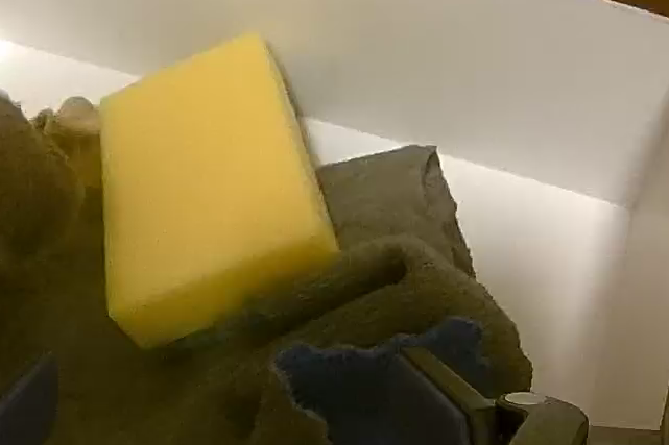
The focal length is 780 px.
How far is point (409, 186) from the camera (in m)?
0.250
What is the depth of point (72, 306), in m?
0.267
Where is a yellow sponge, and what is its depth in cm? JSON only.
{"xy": [216, 213], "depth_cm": 24.3}
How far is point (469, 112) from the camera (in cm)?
28.7
